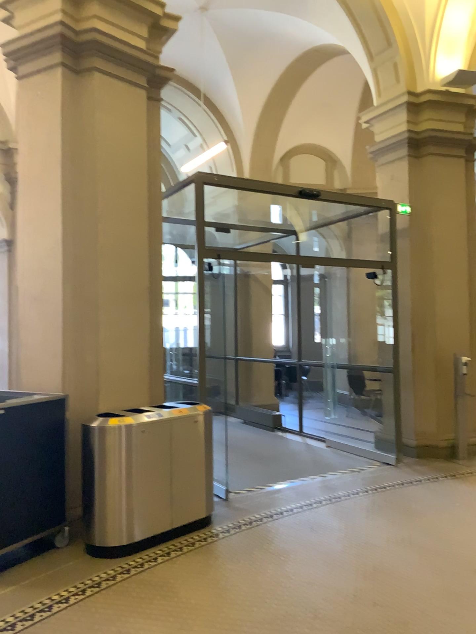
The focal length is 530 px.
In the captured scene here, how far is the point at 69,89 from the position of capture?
4.59m

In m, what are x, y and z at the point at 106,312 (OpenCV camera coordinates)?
(-1.14, 0.02, 4.63)

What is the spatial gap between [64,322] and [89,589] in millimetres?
2058

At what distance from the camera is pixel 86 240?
4500 millimetres

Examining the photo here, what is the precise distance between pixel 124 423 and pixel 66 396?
27.9 inches

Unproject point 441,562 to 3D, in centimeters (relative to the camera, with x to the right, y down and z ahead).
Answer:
(144, 178, 374)

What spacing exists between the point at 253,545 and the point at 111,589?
1125mm

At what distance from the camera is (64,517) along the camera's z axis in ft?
13.9

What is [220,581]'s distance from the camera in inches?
136

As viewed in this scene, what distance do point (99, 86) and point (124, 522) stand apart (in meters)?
3.70

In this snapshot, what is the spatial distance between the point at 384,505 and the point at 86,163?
4.10 metres

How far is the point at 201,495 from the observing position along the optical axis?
4.56m

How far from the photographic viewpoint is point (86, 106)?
4625 mm

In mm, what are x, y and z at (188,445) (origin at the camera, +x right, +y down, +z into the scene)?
(-405, 1133, 4410)

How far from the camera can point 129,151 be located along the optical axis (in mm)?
4844

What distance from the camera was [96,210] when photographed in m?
4.57

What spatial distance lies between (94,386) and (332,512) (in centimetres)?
238

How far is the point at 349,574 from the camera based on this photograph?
3525 millimetres
